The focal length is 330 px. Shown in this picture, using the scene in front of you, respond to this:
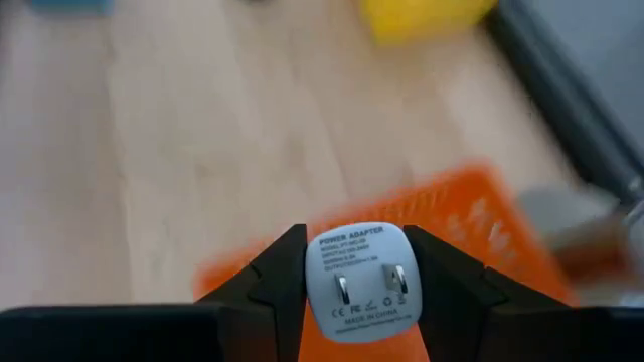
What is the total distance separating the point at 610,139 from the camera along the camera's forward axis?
0.725ft

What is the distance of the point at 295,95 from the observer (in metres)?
0.238

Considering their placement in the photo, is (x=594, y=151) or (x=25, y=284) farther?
(x=594, y=151)

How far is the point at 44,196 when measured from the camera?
0.200 m

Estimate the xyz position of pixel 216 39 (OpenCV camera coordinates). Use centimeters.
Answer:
(-8.1, -11.1, 25.2)

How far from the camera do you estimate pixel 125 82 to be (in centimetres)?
23.3

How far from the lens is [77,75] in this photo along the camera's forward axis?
0.233 m

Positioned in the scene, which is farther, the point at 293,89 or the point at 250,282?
the point at 293,89

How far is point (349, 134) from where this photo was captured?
9.00 inches

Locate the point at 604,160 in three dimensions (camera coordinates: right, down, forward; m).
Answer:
(0.191, -0.015, 0.217)

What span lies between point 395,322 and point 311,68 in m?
0.205

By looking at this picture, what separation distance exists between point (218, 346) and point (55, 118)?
25.8cm

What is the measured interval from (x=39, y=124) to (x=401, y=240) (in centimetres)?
25.5

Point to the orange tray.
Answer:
(459, 231)

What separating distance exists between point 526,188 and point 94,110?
0.303 meters

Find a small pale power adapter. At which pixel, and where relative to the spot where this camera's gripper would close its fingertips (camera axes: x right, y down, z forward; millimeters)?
[360, 282], offset (0, 8, -24)

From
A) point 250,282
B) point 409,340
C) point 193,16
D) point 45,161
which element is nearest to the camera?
point 250,282

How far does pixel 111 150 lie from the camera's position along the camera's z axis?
214mm

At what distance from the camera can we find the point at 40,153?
211 mm
